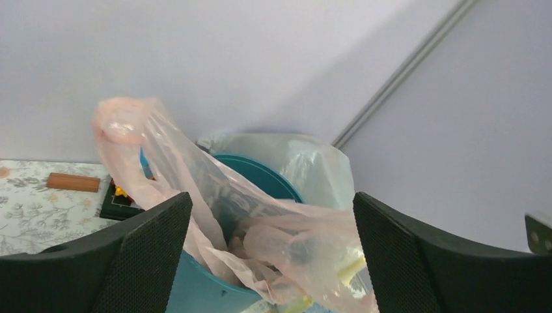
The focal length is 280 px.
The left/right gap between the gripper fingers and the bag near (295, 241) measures 2 cm to the right.
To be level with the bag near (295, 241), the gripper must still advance 5 cm.
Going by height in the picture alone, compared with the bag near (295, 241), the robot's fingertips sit higher.
